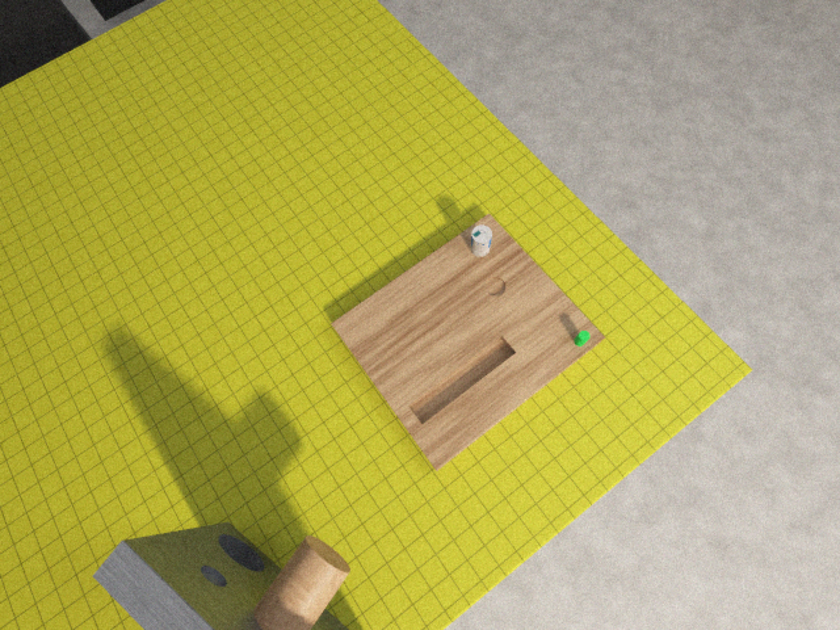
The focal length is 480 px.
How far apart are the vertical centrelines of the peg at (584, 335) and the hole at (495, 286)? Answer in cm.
8.8
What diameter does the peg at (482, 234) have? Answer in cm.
1.8
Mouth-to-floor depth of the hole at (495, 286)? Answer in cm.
0.3
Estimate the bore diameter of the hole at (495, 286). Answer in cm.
1.9
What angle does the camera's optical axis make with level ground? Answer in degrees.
70
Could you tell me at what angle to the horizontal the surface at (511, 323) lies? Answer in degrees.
0
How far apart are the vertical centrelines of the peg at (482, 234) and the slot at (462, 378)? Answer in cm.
12.6
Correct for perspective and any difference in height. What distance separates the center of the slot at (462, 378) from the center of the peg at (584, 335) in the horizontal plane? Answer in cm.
10.7
